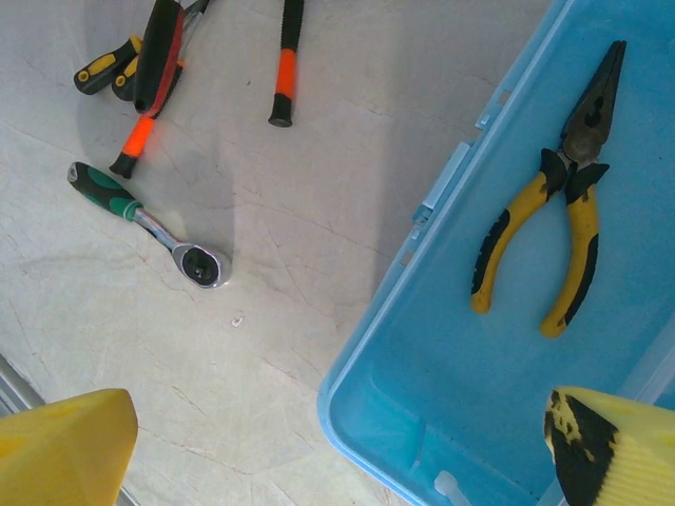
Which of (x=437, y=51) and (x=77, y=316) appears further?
(x=77, y=316)

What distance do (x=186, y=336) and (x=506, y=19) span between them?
29.3cm

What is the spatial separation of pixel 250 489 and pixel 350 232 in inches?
7.45

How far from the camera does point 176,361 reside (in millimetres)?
300

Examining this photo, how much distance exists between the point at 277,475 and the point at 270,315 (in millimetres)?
108

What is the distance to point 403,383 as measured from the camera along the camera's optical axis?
252 mm

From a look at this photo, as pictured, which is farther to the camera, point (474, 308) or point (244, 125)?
point (244, 125)

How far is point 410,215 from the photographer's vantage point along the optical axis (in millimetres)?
256

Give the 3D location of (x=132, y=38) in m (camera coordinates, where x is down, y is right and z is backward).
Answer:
(-0.160, -0.148, -0.304)

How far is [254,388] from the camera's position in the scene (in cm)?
28.3

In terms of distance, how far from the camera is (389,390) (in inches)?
9.98

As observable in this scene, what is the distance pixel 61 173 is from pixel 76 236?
54 millimetres

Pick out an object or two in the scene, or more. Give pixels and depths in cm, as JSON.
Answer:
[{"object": "light-blue box", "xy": [422, 423], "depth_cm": 24.8}]

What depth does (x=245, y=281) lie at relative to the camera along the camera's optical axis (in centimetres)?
28.6

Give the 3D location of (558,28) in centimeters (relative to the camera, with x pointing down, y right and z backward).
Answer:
(-9.3, 9.3, -17.0)

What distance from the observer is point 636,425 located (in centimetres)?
7.1

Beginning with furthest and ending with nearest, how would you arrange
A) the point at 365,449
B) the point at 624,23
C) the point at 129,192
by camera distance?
the point at 129,192
the point at 624,23
the point at 365,449

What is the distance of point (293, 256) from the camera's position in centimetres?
27.7
